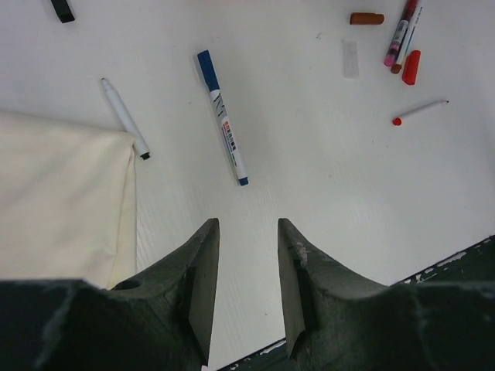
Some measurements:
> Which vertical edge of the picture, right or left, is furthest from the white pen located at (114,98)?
Right.
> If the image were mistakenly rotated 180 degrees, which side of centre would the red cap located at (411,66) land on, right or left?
Left.
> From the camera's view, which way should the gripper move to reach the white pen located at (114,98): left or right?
Left.
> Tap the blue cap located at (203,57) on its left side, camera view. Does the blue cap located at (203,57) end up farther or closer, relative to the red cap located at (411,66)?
Closer.
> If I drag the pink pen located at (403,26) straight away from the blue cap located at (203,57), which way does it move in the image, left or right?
Right.
